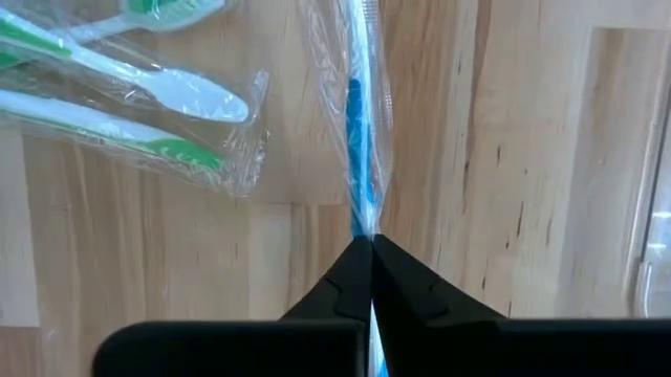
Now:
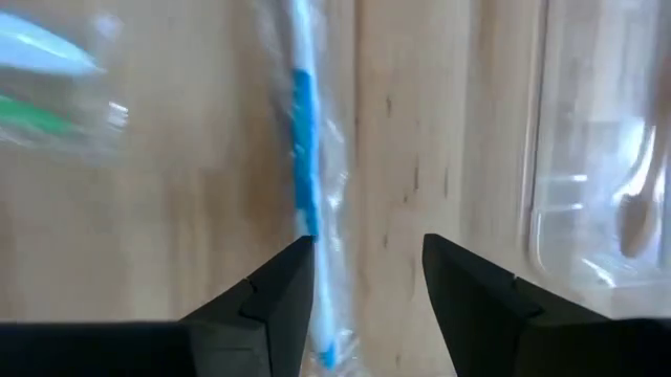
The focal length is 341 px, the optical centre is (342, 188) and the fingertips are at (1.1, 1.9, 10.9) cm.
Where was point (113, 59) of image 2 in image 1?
[262, 106]
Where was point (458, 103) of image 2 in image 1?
[569, 153]
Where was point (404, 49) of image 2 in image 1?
[517, 102]
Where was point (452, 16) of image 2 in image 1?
[569, 70]
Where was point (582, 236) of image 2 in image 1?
out of view
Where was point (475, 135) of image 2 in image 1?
[583, 184]
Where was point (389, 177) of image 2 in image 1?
[494, 222]
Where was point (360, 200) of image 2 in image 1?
[464, 242]
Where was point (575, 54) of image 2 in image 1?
out of view
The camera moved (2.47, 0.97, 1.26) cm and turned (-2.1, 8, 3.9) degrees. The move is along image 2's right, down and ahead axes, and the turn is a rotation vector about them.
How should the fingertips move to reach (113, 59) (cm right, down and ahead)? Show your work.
Same point in image 1: (262, 106)
Lens distortion: small
With the camera's turn undone = (262, 106) rotated by (2.1, -8, -3.9) degrees = (202, 96)
Disparity in x = 202 - 113 = 89 px
Pixels from centre = 202 - 342 = -140 px
Depth = (focal length * move right - pixels from centre * move ahead) / disparity = (341 * 2.47 - (-140) * 1.26) / 89 = (842.27 - (-176.4)) / 89 = 1018.67 / 89 = 11.4 cm
Right of the camera = (x - centre x) * depth / focal length = (113 - 342) * 11.4 / 341 = -7.7 cm
Down from the camera = (y - centre y) * depth / focal length = (59 - 188) * 11.4 / 341 = -4.3 cm
Offset = (right, down, depth) - fingertips = (-7.7, -4.3, 11.4) - (1.1, 1.9, 10.9) = (-8.8, -6.2, 0.5) cm
Between the fingers? no
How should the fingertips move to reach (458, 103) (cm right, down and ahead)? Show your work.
Same point in image 1: (569, 153)
Lens distortion: small
With the camera's turn undone = (569, 153) rotated by (2.1, -8, -3.9) degrees = (504, 131)
Disparity in x = 504 - 458 = 46 px
Pixels from centre = 504 - 342 = 162 px
Depth = (focal length * move right - pixels from centre * move ahead) / disparity = (341 * 2.47 - 162 * 1.26) / 46 = (842.27 - 204.12) / 46 = 638.15 / 46 = 13.9 cm
Right of the camera = (x - centre x) * depth / focal length = (458 - 342) * 13.9 / 341 = 4.7 cm
Down from the camera = (y - centre y) * depth / focal length = (103 - 188) * 13.9 / 341 = -3.5 cm
Offset = (right, down, depth) - fingertips = (4.7, -3.5, 13.9) - (1.1, 1.9, 10.9) = (3.6, -5.4, 3.0) cm
Between the fingers? no
